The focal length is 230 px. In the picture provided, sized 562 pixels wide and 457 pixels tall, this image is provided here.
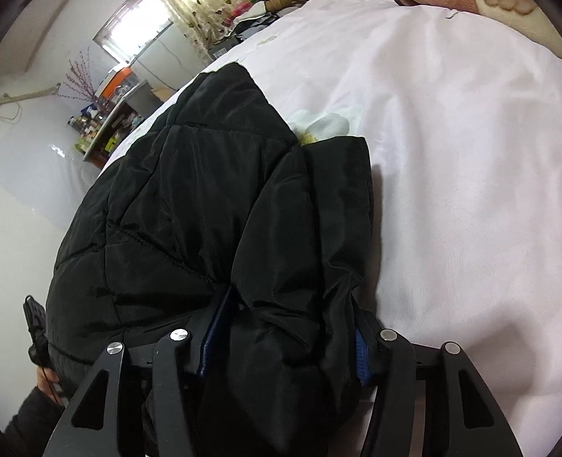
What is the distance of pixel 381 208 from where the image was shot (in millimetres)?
111

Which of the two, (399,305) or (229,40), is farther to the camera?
(229,40)

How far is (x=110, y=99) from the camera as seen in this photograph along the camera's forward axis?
124.2 centimetres

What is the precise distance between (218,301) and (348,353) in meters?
0.06

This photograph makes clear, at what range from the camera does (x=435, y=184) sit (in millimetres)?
97

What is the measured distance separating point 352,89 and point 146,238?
202 mm

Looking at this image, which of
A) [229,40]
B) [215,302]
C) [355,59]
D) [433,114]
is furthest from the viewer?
[229,40]

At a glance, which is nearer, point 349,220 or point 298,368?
point 298,368

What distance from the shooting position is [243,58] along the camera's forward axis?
1.579 feet

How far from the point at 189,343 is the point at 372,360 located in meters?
0.06

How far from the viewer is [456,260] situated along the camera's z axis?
0.08 m

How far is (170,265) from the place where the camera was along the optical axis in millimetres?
108

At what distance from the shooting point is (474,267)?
0.236ft

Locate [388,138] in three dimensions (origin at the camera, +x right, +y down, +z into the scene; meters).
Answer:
(0.068, -0.057, 0.125)

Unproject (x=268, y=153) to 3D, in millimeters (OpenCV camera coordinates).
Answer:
(-6, -35, 104)

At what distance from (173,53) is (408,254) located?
2.01 metres

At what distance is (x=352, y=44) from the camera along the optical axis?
0.746 ft

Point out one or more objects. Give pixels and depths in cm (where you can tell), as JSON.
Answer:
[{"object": "curtained window", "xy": [143, 26]}, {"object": "cluttered shelf", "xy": [102, 130], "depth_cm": 120.4}]
